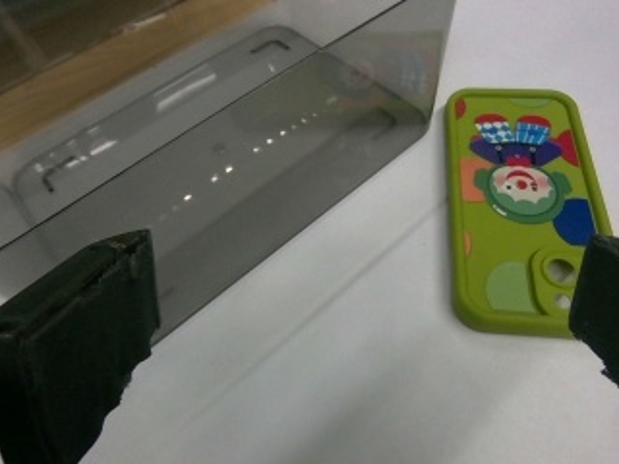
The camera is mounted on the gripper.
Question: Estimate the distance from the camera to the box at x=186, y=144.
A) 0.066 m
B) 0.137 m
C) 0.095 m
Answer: B

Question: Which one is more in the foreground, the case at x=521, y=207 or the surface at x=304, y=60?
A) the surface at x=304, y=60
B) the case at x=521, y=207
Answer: A

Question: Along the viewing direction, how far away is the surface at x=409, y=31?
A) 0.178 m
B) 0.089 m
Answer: A

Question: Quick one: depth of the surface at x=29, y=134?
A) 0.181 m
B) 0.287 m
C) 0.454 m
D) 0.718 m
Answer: B

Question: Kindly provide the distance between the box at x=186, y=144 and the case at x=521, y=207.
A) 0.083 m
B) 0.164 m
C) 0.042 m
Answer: B

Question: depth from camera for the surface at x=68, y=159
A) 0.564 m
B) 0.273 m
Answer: B

